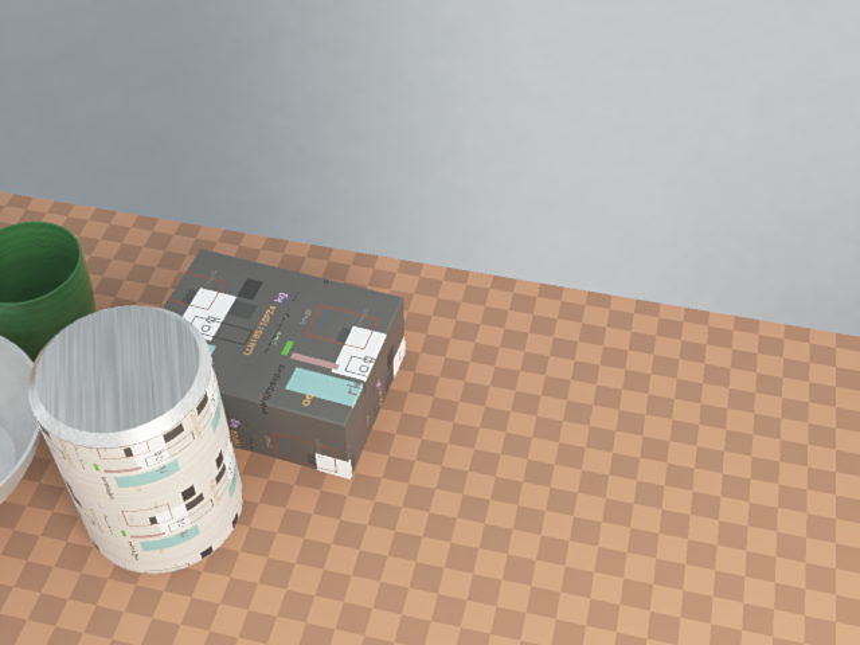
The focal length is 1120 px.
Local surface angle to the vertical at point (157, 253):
90°
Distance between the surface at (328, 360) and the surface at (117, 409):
0.124m
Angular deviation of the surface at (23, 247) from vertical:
2°
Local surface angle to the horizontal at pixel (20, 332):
87°
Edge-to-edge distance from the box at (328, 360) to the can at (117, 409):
0.005m
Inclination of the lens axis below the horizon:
49°
